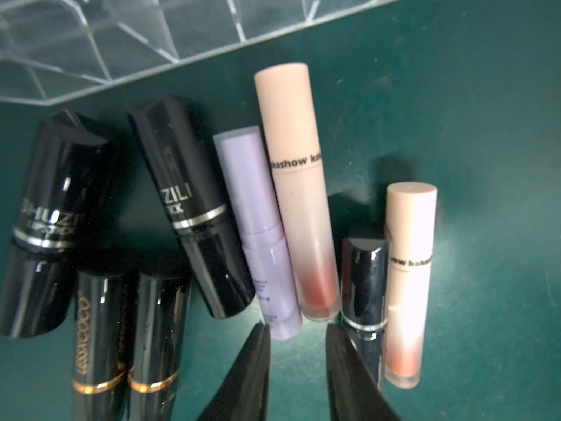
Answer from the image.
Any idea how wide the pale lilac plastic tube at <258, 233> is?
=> 0.016m
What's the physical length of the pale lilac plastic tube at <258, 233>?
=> 0.081m
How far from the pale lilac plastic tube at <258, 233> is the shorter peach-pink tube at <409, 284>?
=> 0.066m
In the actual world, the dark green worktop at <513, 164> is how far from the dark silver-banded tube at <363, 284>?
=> 0.087m
